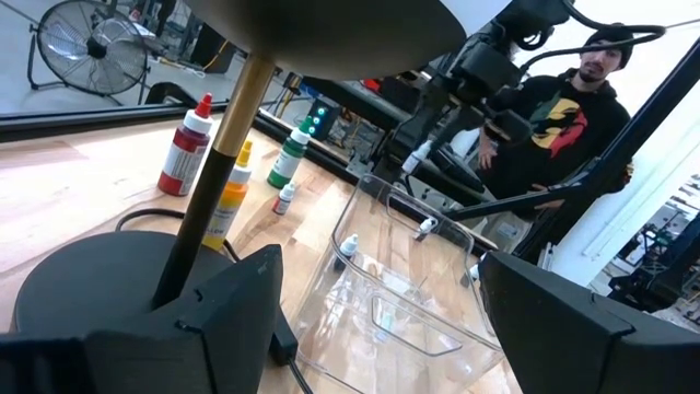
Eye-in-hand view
[INFO] closest to lens, the surface at (160,111) or the surface at (490,115): the surface at (490,115)
[INFO] camera-to-surface at (295,165) distance: 58.5 cm
[INFO] depth to the surface at (96,264): 24.2 cm
[INFO] foreground pick, the surface at (621,149) vs the surface at (85,141): the surface at (85,141)
[INFO] camera depth of the surface at (203,127): 39.0 cm
